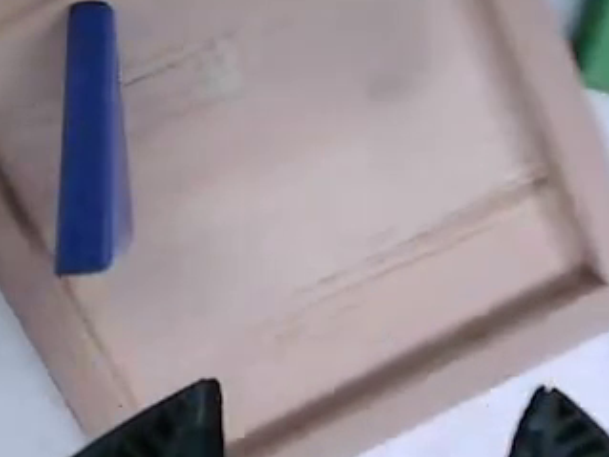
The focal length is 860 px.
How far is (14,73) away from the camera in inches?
6.60

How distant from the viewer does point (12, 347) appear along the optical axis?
0.580 feet

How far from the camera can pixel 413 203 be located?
0.180 m

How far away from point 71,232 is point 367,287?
0.071m

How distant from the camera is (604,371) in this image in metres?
0.191

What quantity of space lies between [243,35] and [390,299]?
0.203ft

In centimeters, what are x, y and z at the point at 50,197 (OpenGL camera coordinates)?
(-5.1, 0.6, -17.1)

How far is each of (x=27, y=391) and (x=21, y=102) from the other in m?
0.060

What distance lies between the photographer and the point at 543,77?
0.176 meters

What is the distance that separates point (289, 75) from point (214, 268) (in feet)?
0.137

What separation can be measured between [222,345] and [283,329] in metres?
0.013

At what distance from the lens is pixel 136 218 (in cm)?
17.5

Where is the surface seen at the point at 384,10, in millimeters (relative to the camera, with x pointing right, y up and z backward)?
(16, 43, -174)

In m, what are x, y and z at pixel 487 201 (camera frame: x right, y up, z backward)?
(0.038, 0.005, -0.181)

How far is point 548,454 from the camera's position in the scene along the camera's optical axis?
4.24 inches

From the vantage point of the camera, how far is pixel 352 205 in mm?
179

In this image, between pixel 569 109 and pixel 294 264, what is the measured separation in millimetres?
63

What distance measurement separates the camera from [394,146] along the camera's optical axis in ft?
0.584
